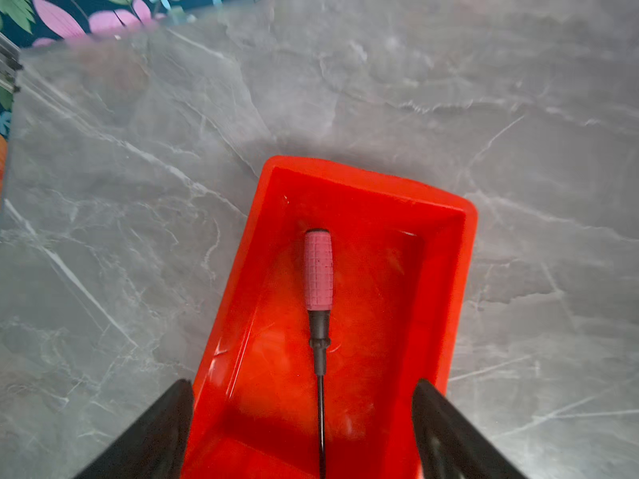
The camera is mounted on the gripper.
Query: I need to know: is point (262,385) over 9 centimetres from the camera?
Result: yes
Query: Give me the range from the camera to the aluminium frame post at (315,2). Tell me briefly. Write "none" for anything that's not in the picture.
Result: none
Query: Who is nearer to the camera, point (157,80) or the screwdriver at (318,290)? Tell me briefly. Write "none" for anything that's not in the picture.
Result: The screwdriver at (318,290) is nearer.
